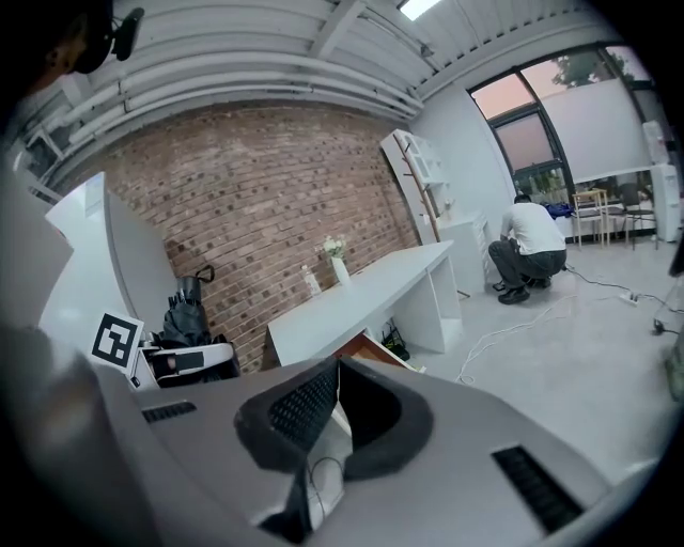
Estimate depth: the drawer located at x=368, y=347.
roughly 68.0 centimetres

Estimate depth: the spot at x=332, y=189.
roughly 121.2 centimetres

What depth does the camera see the spot at x=379, y=201 at?
roughly 149.9 centimetres

Let me check the distance from the drawer located at x=368, y=347 to the spot at x=379, y=201.
roughly 136.5 centimetres

I need to know if the spot at x=300, y=280 is closer than 58 centimetres to the camera. Answer yes or no.
no

What's the distance to the spot at x=496, y=303 from the camera position?
roughly 113.7 centimetres

Tell me the distance from the viewpoint to the spot at x=418, y=282.
roughly 95.8 centimetres

